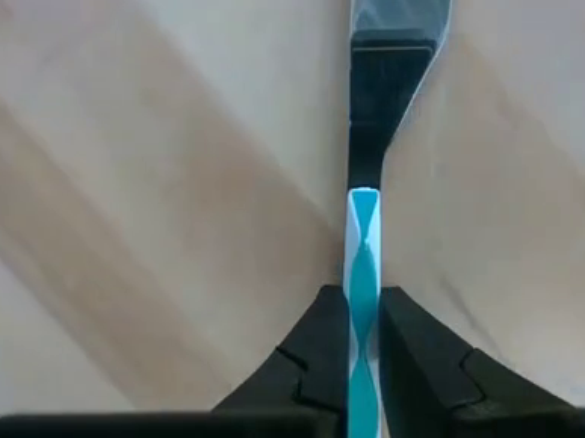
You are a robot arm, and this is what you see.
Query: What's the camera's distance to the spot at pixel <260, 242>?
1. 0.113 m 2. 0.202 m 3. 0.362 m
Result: 1. 0.113 m
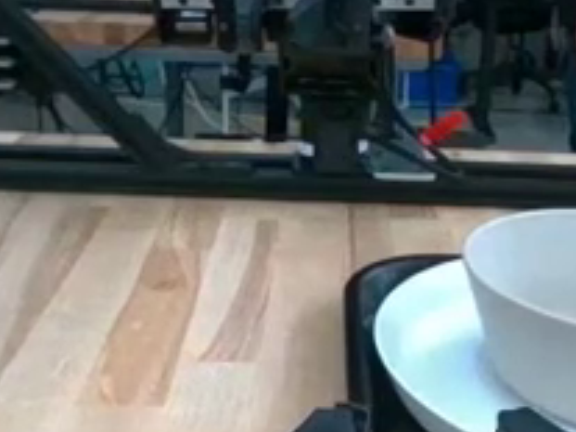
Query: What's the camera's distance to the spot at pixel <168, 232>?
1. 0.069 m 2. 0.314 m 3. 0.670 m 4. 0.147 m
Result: 3. 0.670 m
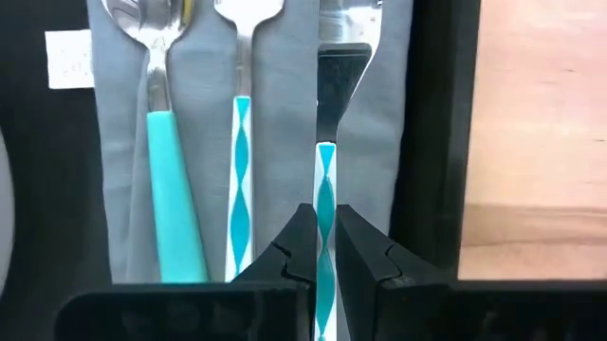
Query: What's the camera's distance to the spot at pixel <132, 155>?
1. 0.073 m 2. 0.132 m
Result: 2. 0.132 m
